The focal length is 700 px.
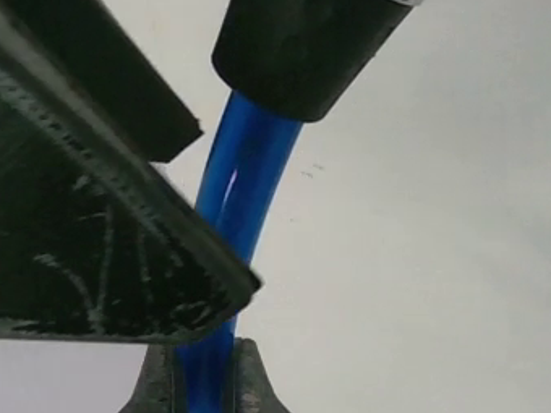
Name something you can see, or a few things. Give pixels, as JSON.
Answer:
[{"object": "blue cable", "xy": [235, 177]}]

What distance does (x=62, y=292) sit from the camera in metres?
0.085

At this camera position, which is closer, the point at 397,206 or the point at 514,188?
the point at 514,188

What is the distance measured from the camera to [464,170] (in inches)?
13.38

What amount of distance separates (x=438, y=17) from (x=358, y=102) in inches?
3.13

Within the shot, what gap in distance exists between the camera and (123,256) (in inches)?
3.33

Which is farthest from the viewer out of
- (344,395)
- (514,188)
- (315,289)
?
(344,395)

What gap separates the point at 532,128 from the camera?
29.8 centimetres

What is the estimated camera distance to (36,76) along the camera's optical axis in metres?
0.073

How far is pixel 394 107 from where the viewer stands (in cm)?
36.2

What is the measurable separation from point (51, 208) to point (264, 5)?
4.1cm

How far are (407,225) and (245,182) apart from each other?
29.5 centimetres

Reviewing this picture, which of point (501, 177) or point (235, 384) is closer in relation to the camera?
point (235, 384)

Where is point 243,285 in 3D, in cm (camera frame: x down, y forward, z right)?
(1.1, 9.4, -0.4)

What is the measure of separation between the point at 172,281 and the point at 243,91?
1.22 inches

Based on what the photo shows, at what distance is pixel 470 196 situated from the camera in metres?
0.343

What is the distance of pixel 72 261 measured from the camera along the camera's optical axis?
0.272 ft

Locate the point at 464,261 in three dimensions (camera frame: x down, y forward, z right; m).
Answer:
(0.029, 0.367, 0.096)
